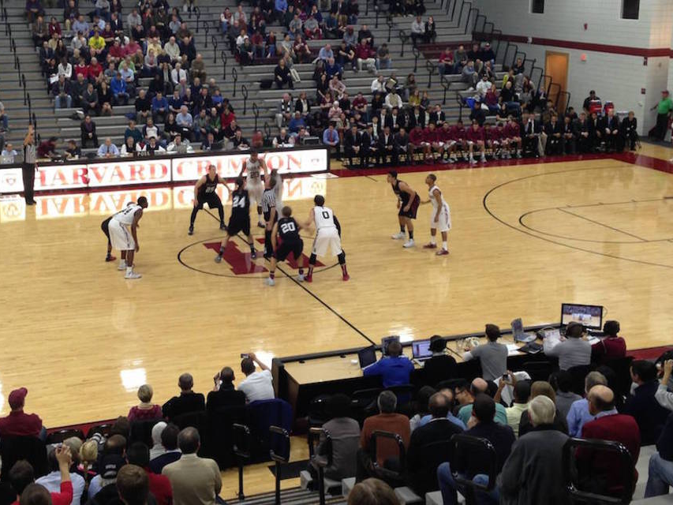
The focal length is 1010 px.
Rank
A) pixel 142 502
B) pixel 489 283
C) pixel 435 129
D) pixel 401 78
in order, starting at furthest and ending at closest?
pixel 401 78 → pixel 435 129 → pixel 489 283 → pixel 142 502

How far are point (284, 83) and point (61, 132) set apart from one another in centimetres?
737

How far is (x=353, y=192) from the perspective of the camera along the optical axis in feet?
79.1

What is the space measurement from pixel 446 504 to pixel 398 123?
74.2 ft

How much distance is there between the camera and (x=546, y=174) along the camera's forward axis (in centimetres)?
2636

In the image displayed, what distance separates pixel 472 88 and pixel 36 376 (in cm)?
2377

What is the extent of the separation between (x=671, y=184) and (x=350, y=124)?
8687 mm

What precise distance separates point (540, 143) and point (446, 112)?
4.27m

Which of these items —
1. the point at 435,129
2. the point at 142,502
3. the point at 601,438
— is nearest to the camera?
the point at 142,502

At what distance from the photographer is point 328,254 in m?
18.4

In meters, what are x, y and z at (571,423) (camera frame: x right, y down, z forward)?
(1.87, 1.36, 8.17)

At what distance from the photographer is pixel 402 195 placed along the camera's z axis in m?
18.5

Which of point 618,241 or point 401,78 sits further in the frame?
point 401,78

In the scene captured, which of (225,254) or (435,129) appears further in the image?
(435,129)

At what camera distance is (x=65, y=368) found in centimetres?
1259

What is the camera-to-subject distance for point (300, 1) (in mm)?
36109

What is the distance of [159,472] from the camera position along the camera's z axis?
7.78 m

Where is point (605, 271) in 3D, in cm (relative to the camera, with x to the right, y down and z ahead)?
(450, 31, 1723)

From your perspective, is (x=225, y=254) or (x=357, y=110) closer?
(x=225, y=254)

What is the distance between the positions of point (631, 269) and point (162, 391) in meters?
9.01

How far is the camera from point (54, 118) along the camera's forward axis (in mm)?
28286

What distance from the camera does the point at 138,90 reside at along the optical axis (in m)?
28.7

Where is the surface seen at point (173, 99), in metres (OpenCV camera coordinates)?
(-4.70, -4.42, 28.89)
